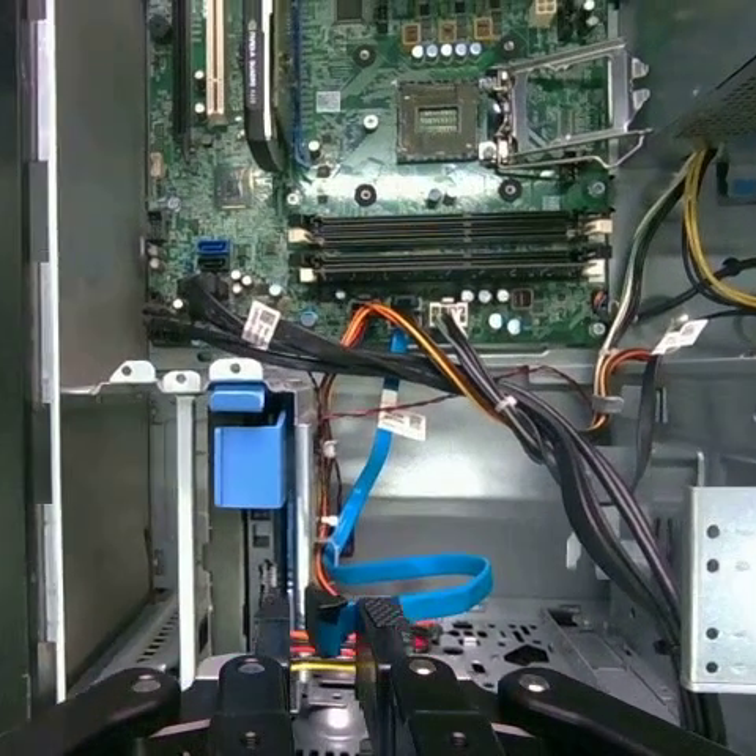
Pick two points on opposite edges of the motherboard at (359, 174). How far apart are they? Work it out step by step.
Physical span ~ 24.7 cm
Edge pixels: (148, 174), (613, 174)
Apparent span = 613 - 148 = 465 px
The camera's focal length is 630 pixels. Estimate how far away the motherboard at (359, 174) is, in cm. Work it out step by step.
Depth = focal length * physical span / apparent span = 630 * 24.7 / 465 = 33.5 cm
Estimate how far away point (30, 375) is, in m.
0.196
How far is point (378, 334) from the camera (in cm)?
33.3
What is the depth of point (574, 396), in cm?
33.2
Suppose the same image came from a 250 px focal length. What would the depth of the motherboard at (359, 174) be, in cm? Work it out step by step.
Depth = focal length * physical span / apparent span = 250 * 24.7 / 465 = 13.3 cm
